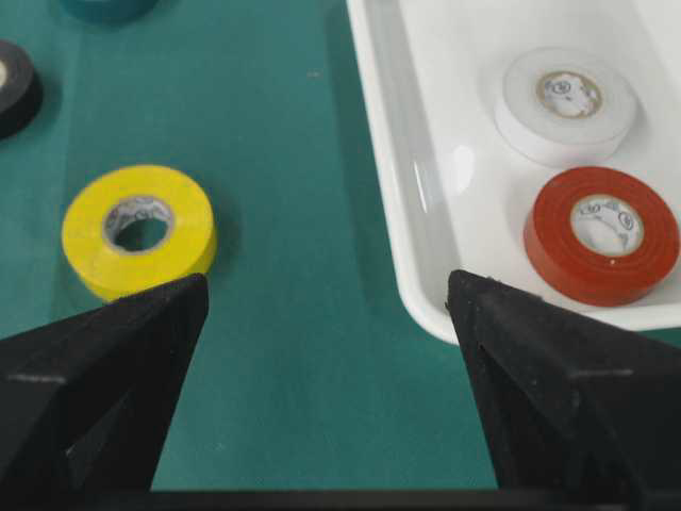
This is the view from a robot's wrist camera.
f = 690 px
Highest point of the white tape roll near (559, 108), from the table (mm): 20
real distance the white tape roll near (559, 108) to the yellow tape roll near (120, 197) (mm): 243
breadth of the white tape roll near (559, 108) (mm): 73
